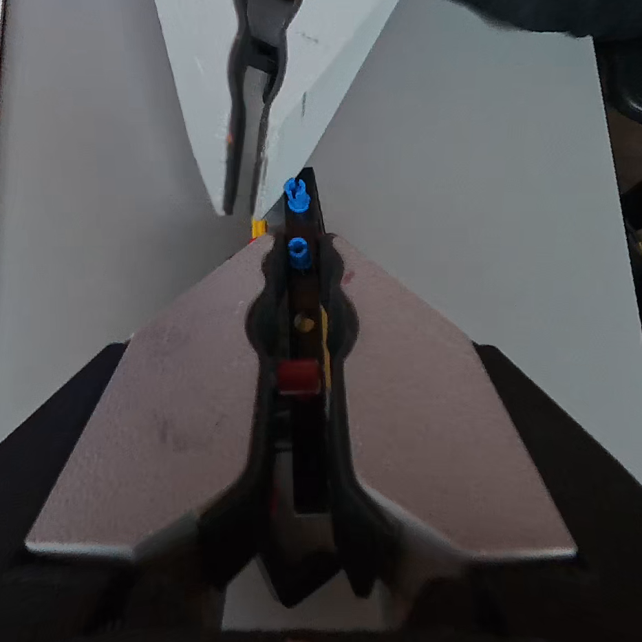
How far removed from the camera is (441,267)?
23.7 centimetres

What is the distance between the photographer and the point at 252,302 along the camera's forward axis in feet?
0.343

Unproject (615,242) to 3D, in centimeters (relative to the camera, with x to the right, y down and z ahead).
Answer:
(15.1, -4.1, 28.8)

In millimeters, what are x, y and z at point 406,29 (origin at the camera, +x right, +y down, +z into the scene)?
(41, -142, 264)

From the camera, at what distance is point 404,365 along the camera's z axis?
92 millimetres

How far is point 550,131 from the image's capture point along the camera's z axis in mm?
290

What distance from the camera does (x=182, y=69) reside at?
130 millimetres

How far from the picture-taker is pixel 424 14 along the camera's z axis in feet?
0.891

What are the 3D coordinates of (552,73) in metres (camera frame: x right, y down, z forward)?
(0.127, -0.137, 0.302)

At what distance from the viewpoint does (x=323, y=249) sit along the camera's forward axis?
124 millimetres

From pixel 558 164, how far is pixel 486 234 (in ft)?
0.231

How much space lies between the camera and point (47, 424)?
8.0 centimetres

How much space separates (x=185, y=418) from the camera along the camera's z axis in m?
0.082
